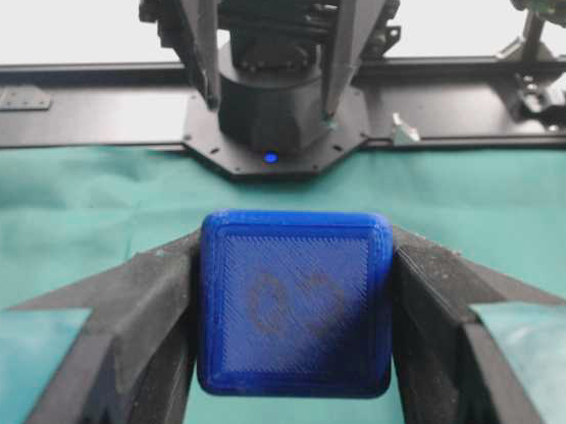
<question>Along the viewing direction, how far away is the surface at [384, 119] (inches)? A rough figure will do. Format: JSON</question>
<answer>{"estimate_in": 30}</answer>
<question>Give me the range from the camera to the block at [295, 303]. Report lengths in inches. A rough figure will do. Format: JSON</question>
<answer>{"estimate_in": 6}</answer>
<question>How far back from the lens is the surface at [498, 228] (inches)? A rough figure will do. Format: JSON</question>
<answer>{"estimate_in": 25}</answer>
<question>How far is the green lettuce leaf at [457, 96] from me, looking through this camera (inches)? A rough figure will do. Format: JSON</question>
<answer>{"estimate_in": null}</answer>
